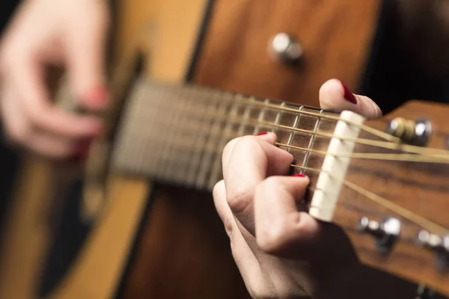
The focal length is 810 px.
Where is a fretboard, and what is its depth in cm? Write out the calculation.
Position in the image: (206, 130)
Edge pixels: (118, 134), (334, 128)
Size in pixels = sqrt((334 - 118)^2 + (134 - 128)^2) = 216 px
Real size: about 11.6 cm
Depth = focal length * real size / size in pixels = 810 * 11.6 / 216 = 43.5 cm
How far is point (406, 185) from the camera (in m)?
0.249
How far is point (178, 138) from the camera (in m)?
0.457
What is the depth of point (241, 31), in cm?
45.3
